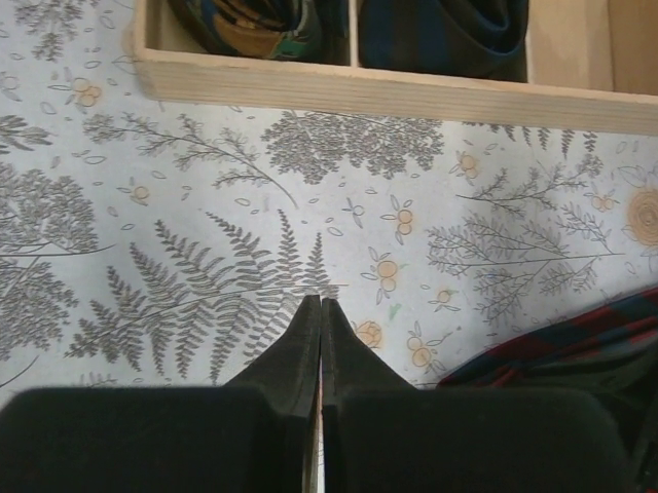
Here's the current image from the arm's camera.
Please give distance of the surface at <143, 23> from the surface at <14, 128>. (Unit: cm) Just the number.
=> 10.0
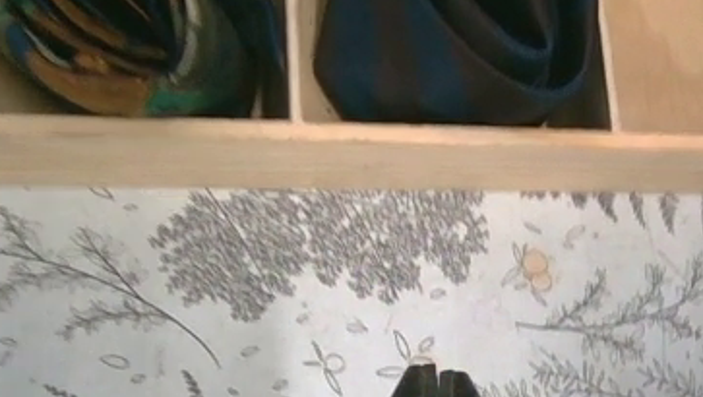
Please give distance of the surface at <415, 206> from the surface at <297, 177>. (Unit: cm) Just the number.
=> 4.8
